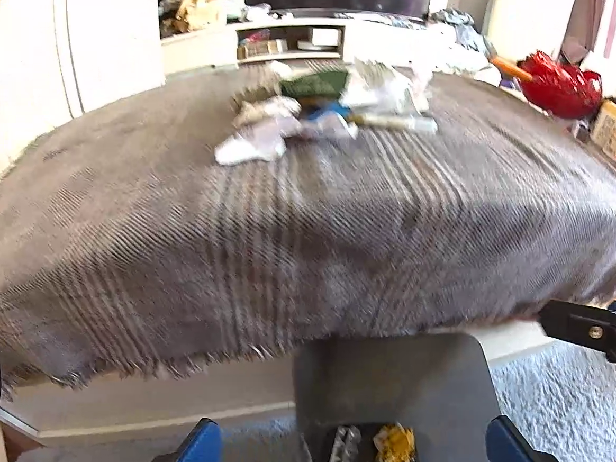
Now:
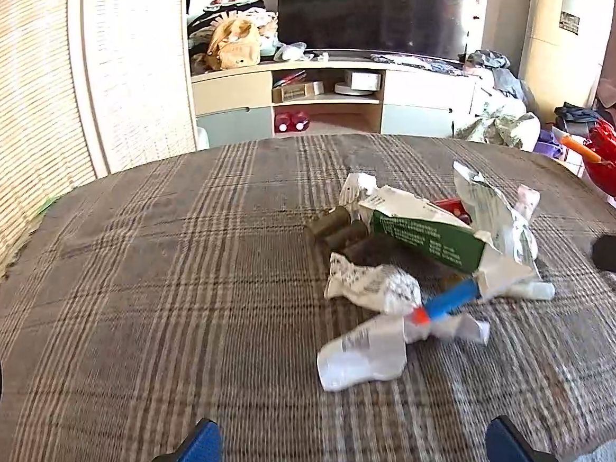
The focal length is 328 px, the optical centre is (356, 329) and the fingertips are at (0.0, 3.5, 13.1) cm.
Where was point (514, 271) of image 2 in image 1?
[391, 108]
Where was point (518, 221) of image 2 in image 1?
[401, 80]
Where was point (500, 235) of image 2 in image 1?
[382, 88]
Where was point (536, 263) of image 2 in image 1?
[423, 112]
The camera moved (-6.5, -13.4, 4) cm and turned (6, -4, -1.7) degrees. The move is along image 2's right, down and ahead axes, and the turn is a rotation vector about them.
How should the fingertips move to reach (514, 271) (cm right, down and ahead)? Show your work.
In image 1: (391, 108)
Lens distortion: too large to triangulate
Depth ≈ 19.7 cm
Right of the camera ≈ 10.5 cm
Down from the camera ≈ -3.8 cm
Offset = (right, down, depth) − fingertips = (10.5, -3.8, 19.7) − (0.0, 3.5, 13.1) = (10.5, -7.3, 6.6) cm
Between the fingers? no
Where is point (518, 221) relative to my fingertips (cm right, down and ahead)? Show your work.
In image 1: (401, 80)
Lens distortion: too large to triangulate
Depth ≈ 23.8 cm
Right of the camera ≈ 13.5 cm
Down from the camera ≈ -9.0 cm
Offset = (right, down, depth) − fingertips = (13.5, -9.0, 23.8) − (0.0, 3.5, 13.1) = (13.5, -12.5, 10.7) cm
Between the fingers? no
